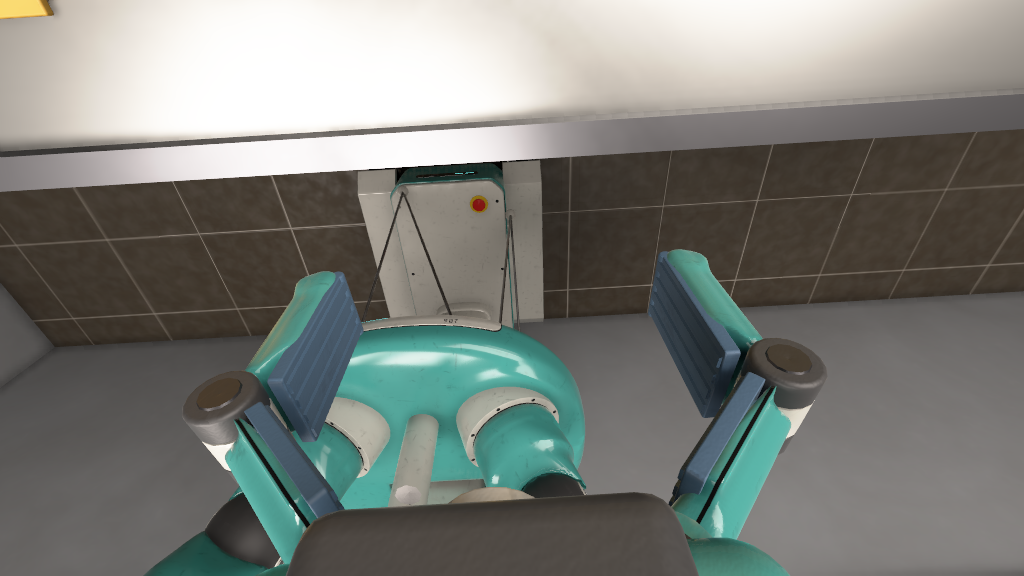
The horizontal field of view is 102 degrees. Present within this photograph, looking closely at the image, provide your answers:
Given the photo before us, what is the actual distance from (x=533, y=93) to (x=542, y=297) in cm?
98.6

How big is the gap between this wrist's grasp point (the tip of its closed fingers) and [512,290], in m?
1.183

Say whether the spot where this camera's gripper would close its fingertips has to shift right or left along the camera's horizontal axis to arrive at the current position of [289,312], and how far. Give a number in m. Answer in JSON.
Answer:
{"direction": "left", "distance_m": 0.057}

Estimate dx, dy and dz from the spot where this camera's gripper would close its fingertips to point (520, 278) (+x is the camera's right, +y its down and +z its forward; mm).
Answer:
(29, -30, 1160)

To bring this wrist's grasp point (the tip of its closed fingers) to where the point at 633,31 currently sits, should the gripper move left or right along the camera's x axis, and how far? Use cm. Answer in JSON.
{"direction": "right", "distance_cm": 10.4}

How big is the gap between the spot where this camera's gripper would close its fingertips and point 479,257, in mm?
1051

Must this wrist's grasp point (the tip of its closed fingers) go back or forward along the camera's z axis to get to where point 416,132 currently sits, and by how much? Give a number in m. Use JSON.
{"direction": "forward", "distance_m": 0.230}

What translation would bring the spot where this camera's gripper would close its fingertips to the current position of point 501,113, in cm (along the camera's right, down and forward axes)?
(-0.7, -16.0, 24.7)

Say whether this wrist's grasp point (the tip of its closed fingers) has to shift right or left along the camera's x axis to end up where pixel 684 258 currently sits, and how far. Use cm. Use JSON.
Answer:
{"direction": "right", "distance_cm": 5.3}

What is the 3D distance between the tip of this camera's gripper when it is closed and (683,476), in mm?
78

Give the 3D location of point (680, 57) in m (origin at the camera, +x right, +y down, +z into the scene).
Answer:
(0.145, -0.199, 0.362)

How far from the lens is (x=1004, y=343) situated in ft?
4.389

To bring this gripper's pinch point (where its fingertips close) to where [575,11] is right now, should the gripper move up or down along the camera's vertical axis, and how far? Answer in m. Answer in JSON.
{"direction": "up", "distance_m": 0.227}

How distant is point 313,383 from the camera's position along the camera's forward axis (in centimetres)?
10.6

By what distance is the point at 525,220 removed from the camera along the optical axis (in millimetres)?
1192

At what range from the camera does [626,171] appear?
1.279 meters

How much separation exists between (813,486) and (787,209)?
83.4cm

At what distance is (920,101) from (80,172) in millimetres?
745

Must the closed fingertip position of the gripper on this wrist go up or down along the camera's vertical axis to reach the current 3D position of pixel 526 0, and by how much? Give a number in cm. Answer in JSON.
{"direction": "up", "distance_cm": 23.2}

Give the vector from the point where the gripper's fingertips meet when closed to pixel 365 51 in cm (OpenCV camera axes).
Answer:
(-12.1, -20.1, 21.8)
